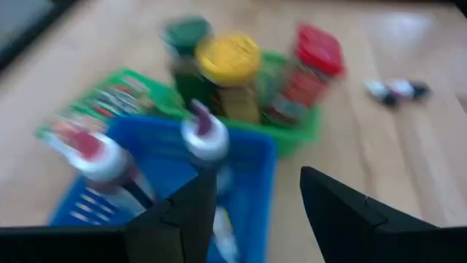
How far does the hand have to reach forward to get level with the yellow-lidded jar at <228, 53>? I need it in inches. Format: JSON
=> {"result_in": 3.9}
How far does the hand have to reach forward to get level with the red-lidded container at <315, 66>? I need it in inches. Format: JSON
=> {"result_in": 4.2}
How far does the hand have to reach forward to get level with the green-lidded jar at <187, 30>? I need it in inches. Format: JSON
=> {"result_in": 5.0}
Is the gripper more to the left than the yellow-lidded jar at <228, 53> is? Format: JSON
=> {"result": false}
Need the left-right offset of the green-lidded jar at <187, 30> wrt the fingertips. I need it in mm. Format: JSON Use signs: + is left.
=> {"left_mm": 53}
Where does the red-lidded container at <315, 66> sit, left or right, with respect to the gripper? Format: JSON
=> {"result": "right"}
